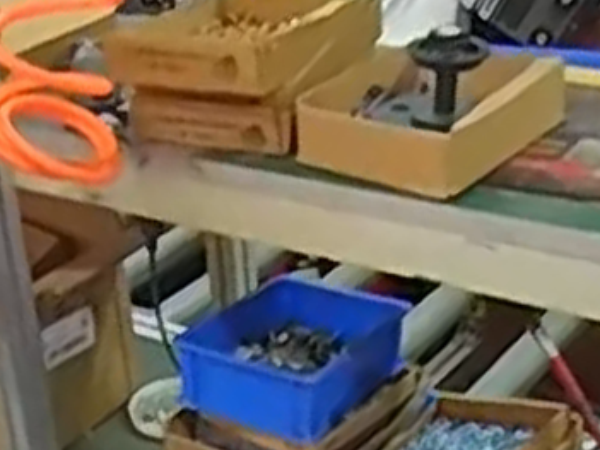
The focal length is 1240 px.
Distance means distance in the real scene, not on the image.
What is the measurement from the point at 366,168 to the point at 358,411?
0.946 ft

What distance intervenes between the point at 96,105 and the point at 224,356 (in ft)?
0.85

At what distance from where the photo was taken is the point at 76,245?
134.5 centimetres

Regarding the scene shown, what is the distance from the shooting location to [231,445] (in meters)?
1.08

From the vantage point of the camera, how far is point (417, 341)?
1569 mm

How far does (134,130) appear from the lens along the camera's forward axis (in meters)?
0.98

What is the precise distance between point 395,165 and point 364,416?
30.6 cm

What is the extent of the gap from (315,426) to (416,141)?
0.941ft

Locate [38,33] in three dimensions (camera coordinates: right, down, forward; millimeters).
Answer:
(-243, -177, 1157)

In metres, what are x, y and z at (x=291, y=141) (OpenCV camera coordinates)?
(-0.007, -0.062, 0.931)

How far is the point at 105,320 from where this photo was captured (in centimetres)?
133.3

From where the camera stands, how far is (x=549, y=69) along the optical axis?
936mm

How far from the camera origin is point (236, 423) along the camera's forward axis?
1069mm

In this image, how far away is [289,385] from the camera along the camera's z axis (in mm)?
1043

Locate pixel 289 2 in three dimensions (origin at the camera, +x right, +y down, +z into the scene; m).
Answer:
(-0.009, -0.189, 1.082)

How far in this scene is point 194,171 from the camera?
97.0 cm

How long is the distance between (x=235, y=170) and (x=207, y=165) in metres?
0.02
